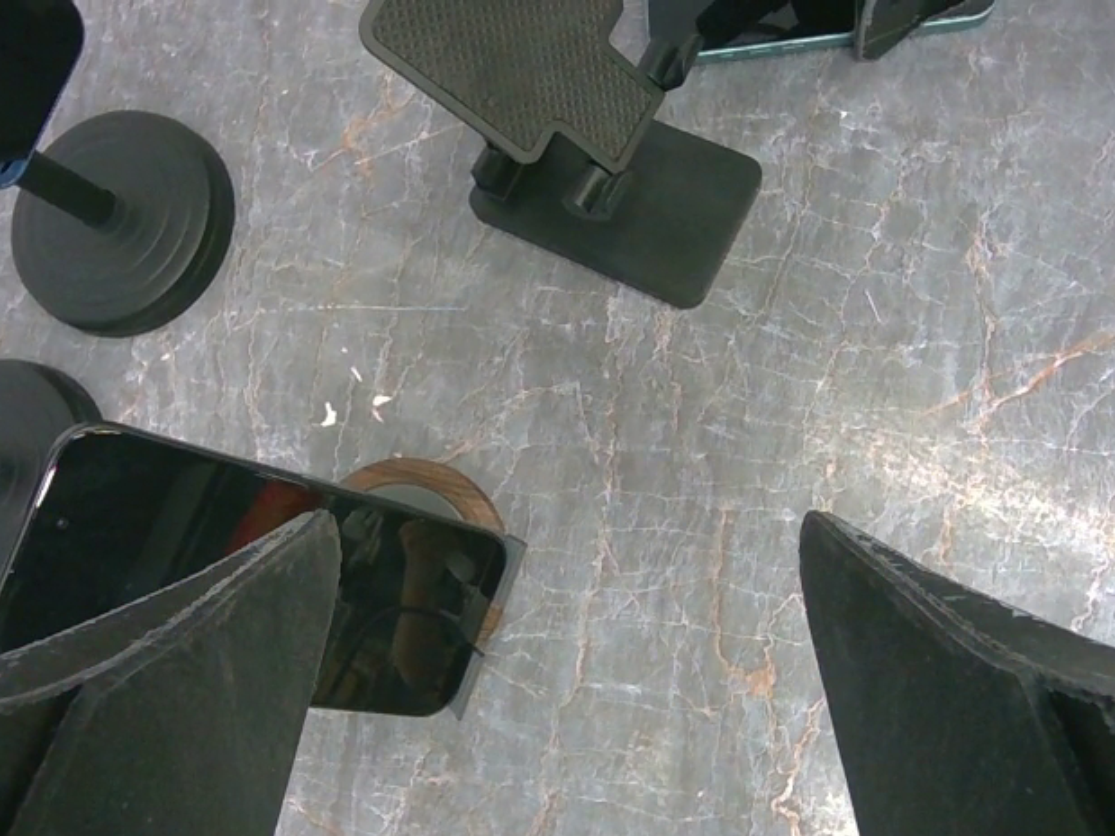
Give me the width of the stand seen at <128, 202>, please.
I'd estimate 110 millimetres.

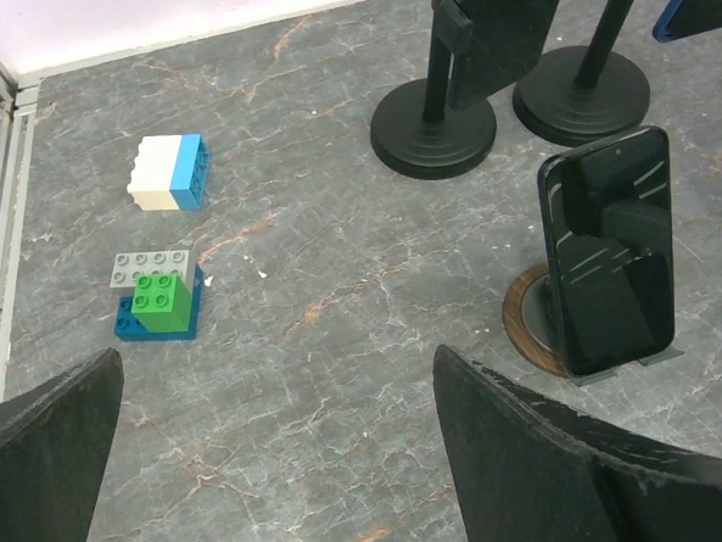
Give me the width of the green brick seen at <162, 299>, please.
I'd estimate 46 millimetres.

